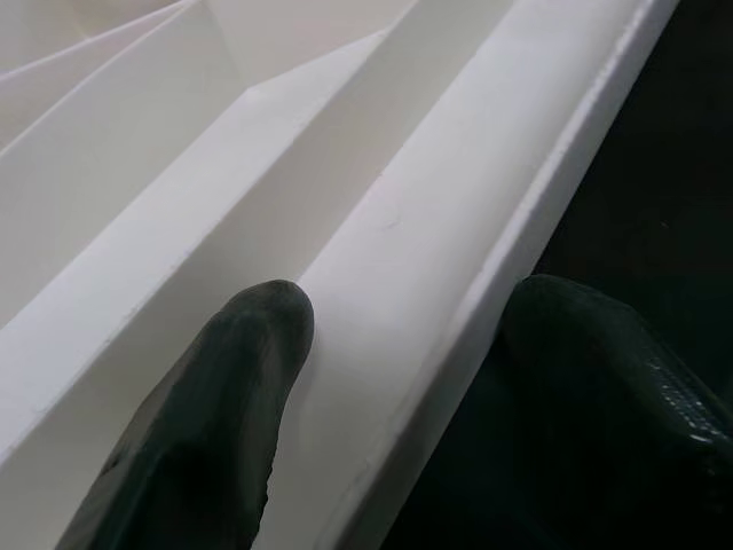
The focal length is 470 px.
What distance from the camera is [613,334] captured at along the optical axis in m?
0.067

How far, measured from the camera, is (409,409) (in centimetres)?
7.7

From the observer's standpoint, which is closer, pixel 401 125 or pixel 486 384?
pixel 486 384

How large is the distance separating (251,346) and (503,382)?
0.171ft

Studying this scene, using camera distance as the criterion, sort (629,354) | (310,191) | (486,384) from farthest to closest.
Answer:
(310,191) → (486,384) → (629,354)

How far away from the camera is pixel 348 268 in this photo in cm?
12.6

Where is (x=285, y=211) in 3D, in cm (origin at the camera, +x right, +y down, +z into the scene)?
(-2.2, -1.6, 12.3)

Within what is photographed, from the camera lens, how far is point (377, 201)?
13.3 cm

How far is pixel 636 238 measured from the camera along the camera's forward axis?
103 millimetres

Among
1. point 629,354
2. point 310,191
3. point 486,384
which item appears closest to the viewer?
point 629,354

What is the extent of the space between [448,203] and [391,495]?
0.245 ft

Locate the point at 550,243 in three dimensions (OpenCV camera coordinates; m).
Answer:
(0.044, -0.007, 0.113)

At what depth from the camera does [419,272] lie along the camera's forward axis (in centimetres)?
11.2

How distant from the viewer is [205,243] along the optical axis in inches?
4.09

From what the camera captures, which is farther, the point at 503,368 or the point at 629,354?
the point at 503,368

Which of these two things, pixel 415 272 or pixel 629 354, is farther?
pixel 415 272

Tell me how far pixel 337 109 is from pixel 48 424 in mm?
101

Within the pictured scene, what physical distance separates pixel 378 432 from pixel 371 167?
0.274ft

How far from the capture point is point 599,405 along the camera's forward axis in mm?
64

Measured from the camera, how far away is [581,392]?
68 mm

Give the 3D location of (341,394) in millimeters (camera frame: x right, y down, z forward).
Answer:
(-6, 26, 99)

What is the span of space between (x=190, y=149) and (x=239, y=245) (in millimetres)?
116

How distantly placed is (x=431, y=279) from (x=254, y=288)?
0.130 ft
